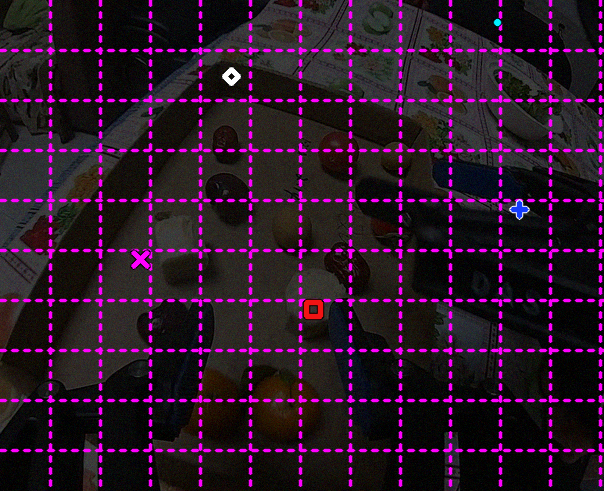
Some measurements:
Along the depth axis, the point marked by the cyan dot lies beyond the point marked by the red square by eighty-four centimetres.
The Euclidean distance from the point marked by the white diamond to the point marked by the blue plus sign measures thirty-three centimetres.
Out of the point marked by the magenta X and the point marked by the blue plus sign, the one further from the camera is the point marked by the blue plus sign.
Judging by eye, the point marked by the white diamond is twenty-seven centimetres from the camera.
